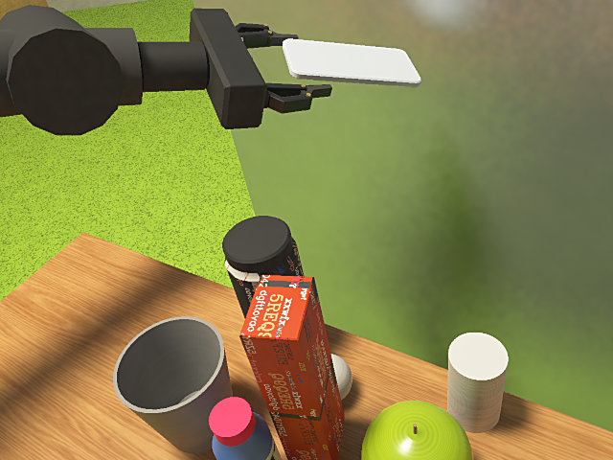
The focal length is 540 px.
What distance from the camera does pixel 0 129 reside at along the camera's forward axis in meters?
2.52

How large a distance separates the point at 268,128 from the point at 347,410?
21.76 inches

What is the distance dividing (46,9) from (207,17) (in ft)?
0.49

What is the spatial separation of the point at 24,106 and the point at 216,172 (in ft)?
5.00

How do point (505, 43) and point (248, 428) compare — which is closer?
point (248, 428)

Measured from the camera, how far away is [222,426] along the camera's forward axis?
1.199 ft

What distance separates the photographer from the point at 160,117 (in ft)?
7.71

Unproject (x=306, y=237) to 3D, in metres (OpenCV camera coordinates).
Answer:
(-0.001, 0.014, 1.044)

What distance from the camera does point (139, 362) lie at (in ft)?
1.49

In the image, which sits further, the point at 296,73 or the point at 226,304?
the point at 226,304

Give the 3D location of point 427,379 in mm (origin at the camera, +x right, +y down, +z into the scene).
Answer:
(108, 134, 479)

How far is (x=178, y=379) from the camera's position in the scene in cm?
49.0

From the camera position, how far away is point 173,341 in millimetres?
470

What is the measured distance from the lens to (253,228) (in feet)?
1.49

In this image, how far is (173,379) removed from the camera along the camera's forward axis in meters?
0.49

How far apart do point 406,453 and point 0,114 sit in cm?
41.1

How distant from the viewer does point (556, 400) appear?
96.3 centimetres

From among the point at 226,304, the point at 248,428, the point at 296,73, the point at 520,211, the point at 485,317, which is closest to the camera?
the point at 248,428

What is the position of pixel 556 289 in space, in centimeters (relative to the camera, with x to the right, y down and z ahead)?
(37.2, 8.9, 79.9)

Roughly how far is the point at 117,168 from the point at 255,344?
75.66 inches

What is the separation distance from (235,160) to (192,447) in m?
1.61

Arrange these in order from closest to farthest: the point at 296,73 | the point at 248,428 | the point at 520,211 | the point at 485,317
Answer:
the point at 248,428 < the point at 296,73 < the point at 520,211 < the point at 485,317
